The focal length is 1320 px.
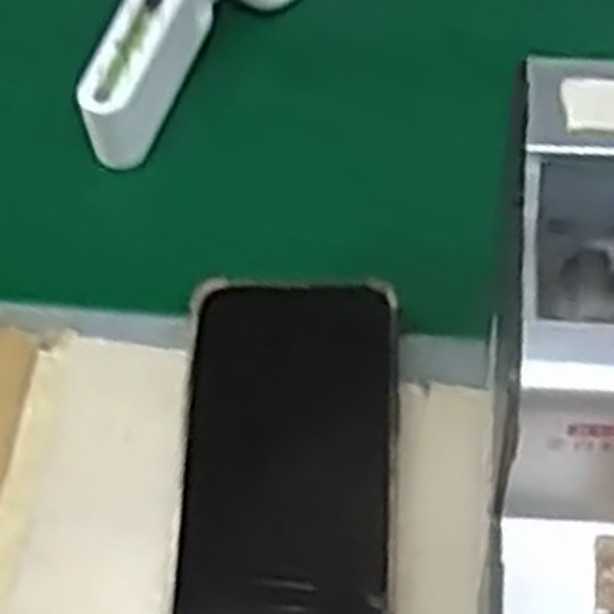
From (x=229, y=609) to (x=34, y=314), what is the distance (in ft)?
0.521

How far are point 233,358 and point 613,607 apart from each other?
0.598ft

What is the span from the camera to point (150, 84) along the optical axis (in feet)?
1.976

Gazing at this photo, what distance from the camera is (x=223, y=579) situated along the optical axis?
1.495ft

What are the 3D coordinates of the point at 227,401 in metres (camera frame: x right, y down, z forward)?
(-0.029, 0.035, 0.486)

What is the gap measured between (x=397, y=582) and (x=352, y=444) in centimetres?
5.4

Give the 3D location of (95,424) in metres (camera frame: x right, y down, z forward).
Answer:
(-0.080, 0.044, 0.497)

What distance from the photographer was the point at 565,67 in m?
0.404

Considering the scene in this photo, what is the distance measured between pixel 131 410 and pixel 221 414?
0.124ft

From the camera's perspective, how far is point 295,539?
46.1 centimetres

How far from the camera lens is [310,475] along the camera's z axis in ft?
1.557

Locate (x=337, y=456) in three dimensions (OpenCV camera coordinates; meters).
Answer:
(0.011, 0.055, 0.479)

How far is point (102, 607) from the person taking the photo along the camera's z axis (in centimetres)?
46.0

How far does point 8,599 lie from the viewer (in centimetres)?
46.7

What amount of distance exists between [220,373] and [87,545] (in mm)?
79

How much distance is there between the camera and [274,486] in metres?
0.472

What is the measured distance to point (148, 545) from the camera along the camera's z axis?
468 mm

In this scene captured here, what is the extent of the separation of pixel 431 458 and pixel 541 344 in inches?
5.88
